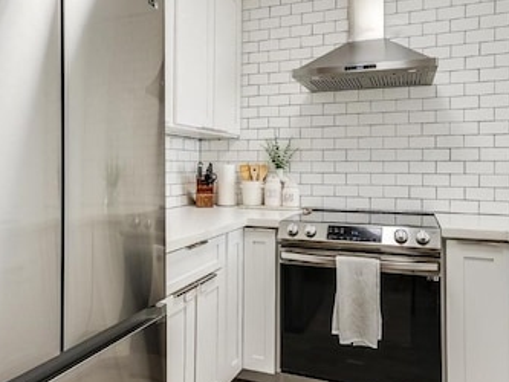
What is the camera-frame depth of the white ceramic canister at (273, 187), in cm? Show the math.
Opposite edges: (273, 171), (273, 207)
Actual span across the line of sight ≈ 23.8 cm
Apparent span = 207 - 171 = 36 px
Focal length ≈ 430 px
Depth = focal length * actual span / apparent span = 430 * 23.8 / 36 = 284.3 cm
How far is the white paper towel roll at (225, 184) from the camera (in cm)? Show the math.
Opposite edges: (227, 163), (226, 206)
Actual span across the line of sight ≈ 29.5 cm
Apparent span = sqrt((227 - 226)^2 + (206 - 163)^2) = 43 px
Depth = focal length * actual span / apparent span = 430 * 29.5 / 43 = 295.0 cm
